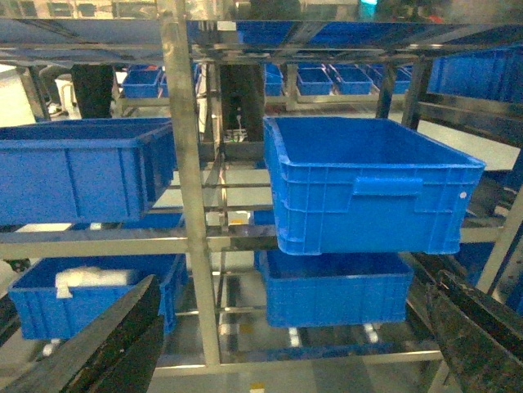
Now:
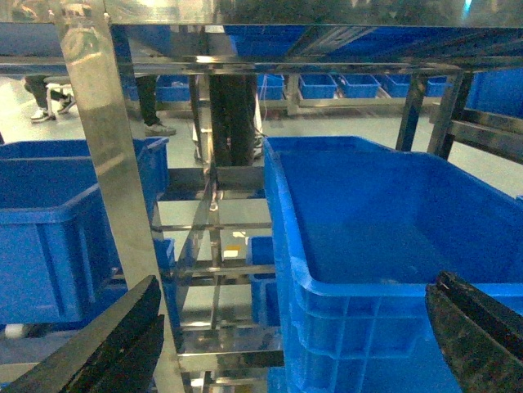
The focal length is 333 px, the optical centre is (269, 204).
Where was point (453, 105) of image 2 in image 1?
[418, 89]
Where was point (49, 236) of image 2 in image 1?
[124, 157]
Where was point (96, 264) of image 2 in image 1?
[148, 185]
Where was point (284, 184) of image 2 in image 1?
[278, 131]
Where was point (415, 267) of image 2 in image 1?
hidden
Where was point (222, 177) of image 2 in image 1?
[229, 151]
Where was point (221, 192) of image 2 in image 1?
[228, 164]
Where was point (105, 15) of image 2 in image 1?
[186, 15]
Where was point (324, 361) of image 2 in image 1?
[299, 215]
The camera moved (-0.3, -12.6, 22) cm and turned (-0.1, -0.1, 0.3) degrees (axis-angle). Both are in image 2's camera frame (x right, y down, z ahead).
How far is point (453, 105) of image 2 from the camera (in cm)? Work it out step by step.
Match in image 1: (418, 89)
Lens distortion: small
With the camera's turn undone = (418, 89) rotated by (0.1, 0.1, -0.3) degrees = (418, 87)
Disparity in x = 418 - 453 = -35 px
Pixels from centre = 418 - 269 = 149 px
Depth = (focal length · move right - pixels from centre · move ahead) / disparity = (333 · (-0.3) - 149 · 22) / (-35) = (-99.9 - 3278) / (-35) = -3377.9 / (-35) = 96.5 cm
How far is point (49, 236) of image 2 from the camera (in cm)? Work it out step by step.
Match in image 1: (124, 157)
Lens distortion: small
With the camera's turn undone = (124, 157) rotated by (0.1, 0.1, -0.3) degrees = (124, 157)
Disparity in y = 157 - 236 = -79 px
Pixels from centre = 157 - 204 = -47 px
Depth = (focal length · move down - pixels from centre · move ahead) / disparity = (333 · (-12.6) - (-47) · 22) / (-79) = (-4195.8 - (-1034)) / (-79) = -3161.8 / (-79) = 40.0 cm
